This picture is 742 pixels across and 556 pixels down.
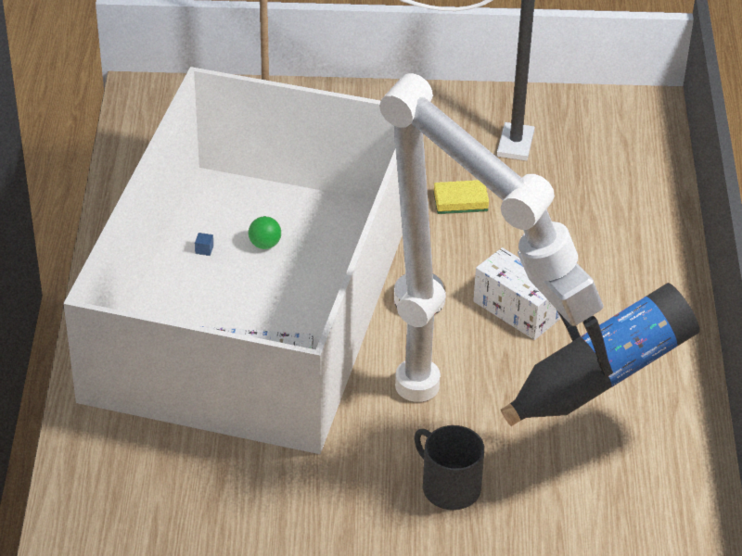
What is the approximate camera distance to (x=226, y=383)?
3035 mm

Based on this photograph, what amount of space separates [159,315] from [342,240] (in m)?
0.353

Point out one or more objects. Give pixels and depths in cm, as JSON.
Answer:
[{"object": "ball", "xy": [264, 233], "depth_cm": 338.0}, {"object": "mug", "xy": [452, 465], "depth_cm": 307.5}]

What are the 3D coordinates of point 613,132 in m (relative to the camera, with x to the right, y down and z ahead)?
(0.444, -0.267, 3.667)

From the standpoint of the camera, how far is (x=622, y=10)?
4.977 metres

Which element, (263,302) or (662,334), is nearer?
(662,334)

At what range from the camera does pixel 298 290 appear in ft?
10.986

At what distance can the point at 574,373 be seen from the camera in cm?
290.6

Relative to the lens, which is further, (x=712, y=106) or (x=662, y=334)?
(x=712, y=106)

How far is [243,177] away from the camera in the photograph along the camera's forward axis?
355.4cm

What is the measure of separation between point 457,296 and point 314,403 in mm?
436

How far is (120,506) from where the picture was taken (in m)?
3.010

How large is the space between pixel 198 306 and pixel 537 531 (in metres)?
0.709

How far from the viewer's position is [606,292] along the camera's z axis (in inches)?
132.37

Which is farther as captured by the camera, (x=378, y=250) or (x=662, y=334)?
(x=378, y=250)

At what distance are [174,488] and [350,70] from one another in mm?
1044

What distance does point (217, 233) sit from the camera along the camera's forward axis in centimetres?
344.6

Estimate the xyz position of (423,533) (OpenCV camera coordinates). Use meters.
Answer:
(0.078, 0.380, 2.983)
